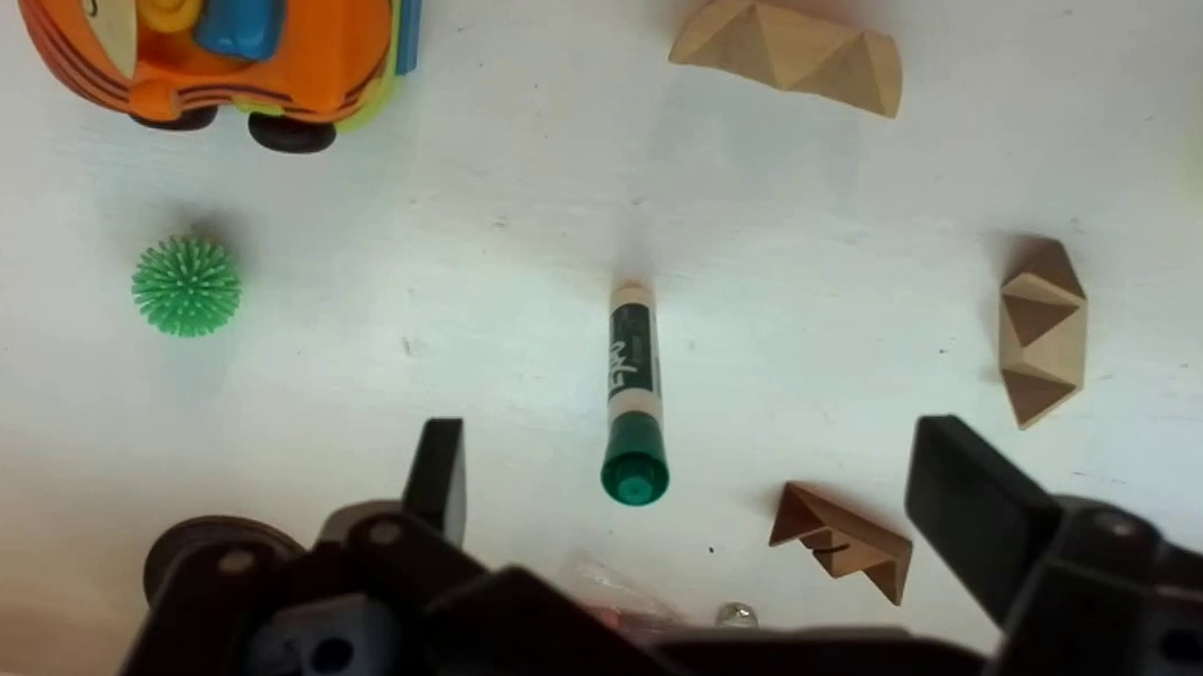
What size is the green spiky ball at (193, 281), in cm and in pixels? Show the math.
Actual size ≈ 4.0 cm
Edges: (140, 313), (237, 256)
Size in pixels = √((237 - 140)² + (313 - 256)²) = 113 px
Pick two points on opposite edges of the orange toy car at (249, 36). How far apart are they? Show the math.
Actual size ≈ 11.3 cm
Edges: (30, 36), (417, 36)
Size in pixels = 417 - 30 = 387 px
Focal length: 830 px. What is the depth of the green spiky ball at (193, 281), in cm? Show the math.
Distance from the camera = focal length · actual size / size in pixels = 830 · 4.0 / 113 = 29.4 cm
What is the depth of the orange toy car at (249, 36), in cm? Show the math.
Distance from the camera = focal length · actual size / size in pixels = 830 · 11.3 / 387 = 24.2 cm
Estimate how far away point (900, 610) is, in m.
0.372
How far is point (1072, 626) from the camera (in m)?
0.088
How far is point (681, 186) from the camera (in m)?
0.300
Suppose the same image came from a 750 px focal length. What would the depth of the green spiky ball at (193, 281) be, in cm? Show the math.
Distance from the camera = focal length · actual size / size in pixels = 750 · 4.0 / 113 = 26.5 cm
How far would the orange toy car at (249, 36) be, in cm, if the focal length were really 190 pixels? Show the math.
Distance from the camera = focal length · actual size / size in pixels = 190 · 11.3 / 387 = 5.5 cm
